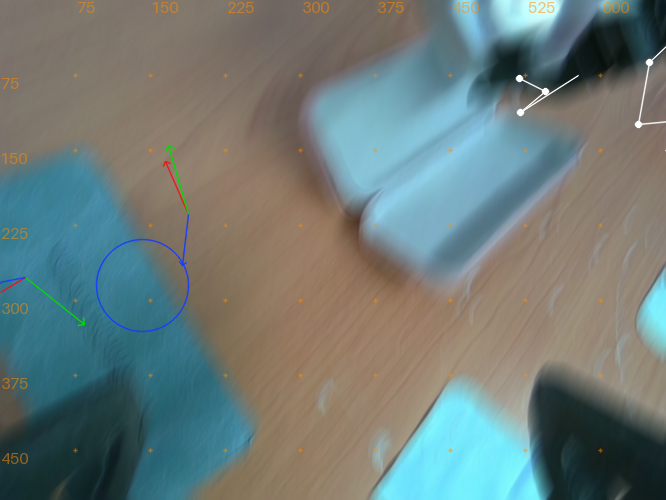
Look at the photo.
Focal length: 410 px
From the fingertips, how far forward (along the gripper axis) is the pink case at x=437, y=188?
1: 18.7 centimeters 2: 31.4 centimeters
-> 1
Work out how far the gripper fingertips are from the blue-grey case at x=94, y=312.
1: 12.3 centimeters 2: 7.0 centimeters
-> 1
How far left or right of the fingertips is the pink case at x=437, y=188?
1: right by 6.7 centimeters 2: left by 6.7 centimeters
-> 1
